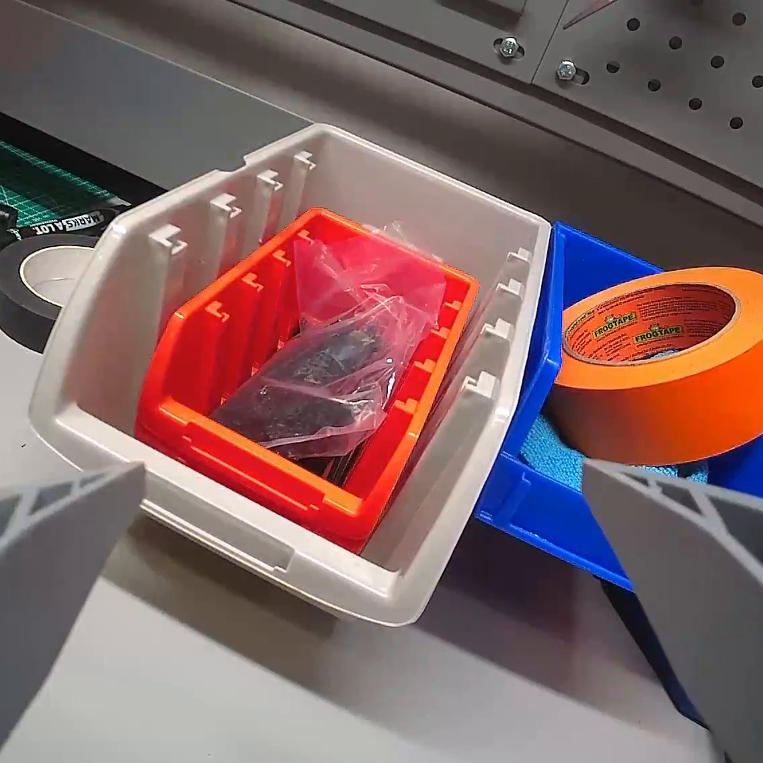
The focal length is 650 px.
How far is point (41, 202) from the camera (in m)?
0.521
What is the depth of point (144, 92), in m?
0.413
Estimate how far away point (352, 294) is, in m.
0.348
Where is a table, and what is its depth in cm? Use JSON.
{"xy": [168, 750], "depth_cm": 21.2}
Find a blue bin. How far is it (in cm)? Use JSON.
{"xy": [540, 500], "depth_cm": 22.7}
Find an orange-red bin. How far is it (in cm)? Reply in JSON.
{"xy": [259, 472], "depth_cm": 24.8}
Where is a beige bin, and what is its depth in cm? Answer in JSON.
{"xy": [259, 528], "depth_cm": 20.9}
